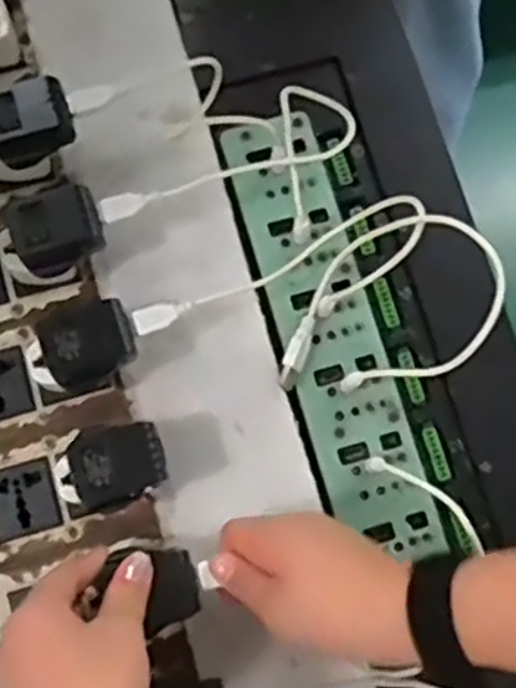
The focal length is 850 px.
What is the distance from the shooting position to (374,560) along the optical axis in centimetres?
41.0

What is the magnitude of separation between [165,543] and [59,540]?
0.204 feet

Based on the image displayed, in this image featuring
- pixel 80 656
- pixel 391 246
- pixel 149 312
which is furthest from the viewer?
pixel 391 246

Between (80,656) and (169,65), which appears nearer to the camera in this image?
(80,656)

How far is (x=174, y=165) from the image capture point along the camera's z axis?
549 mm

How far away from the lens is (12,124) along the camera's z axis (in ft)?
1.613

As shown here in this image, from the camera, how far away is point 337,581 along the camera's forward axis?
401mm

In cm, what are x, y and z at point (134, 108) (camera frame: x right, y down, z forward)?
(-7.9, -15.2, 54.9)

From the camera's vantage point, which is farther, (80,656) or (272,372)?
(272,372)

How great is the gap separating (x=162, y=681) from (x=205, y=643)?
3.3cm

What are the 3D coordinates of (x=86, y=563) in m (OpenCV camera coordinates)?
(-0.091, 0.116, 0.452)

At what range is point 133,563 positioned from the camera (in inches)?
17.17

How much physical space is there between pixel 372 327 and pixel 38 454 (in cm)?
21.7

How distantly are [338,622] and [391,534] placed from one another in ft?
0.420

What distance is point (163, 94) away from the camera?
550mm

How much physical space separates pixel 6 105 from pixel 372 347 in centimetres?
26.0

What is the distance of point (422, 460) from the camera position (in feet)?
1.705

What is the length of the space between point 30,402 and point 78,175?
0.480ft

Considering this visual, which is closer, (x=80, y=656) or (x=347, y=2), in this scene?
(x=80, y=656)

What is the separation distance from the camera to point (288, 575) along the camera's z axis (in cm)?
41.5

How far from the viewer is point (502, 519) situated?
0.508 meters

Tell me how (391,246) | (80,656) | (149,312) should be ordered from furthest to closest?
(391,246)
(149,312)
(80,656)

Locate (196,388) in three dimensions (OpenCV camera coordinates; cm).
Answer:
(-3.7, 2.7, 51.6)
